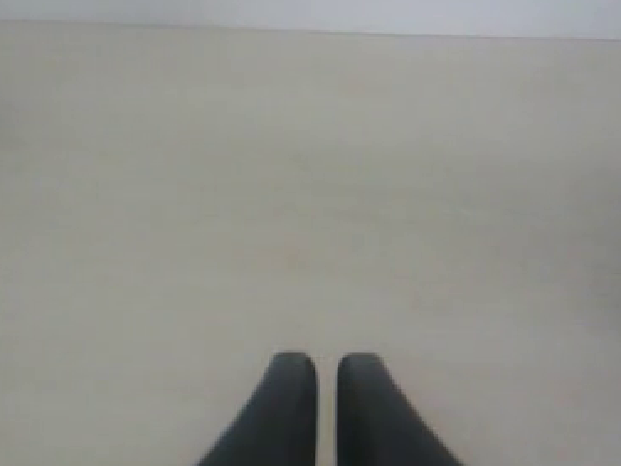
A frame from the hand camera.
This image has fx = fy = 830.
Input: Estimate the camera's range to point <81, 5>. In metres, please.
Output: roughly 0.658 m
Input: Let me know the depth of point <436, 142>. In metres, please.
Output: roughly 0.513 m
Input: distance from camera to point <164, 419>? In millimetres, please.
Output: roughly 336 mm
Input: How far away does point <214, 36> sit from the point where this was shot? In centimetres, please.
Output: roughly 65.5 cm
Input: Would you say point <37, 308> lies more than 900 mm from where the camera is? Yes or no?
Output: no
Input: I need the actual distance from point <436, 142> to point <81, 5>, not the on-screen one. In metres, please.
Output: roughly 0.320 m
